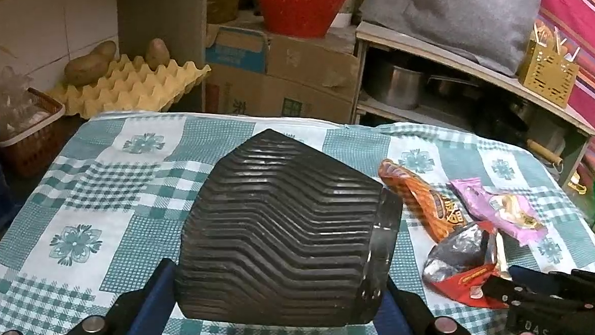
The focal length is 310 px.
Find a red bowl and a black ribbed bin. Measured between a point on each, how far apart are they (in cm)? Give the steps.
Red bowl: at (299, 6), depth ≈ 62.2 cm
Black ribbed bin: at (284, 236), depth ≈ 9.9 cm
Gap in the image plane ≈ 42.0 cm
Depth gap = 62.2 - 9.9 = 52.3 cm
Total distance = √(gap in the image plane² + depth gap²) = √(42.0² + 52.3²) = 67.1 cm
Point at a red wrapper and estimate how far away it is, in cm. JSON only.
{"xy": [466, 267], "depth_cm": 21.1}
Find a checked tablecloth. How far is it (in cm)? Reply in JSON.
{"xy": [76, 216], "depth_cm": 24.0}
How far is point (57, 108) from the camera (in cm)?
38.9
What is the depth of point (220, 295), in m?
0.100
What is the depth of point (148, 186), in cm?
27.8
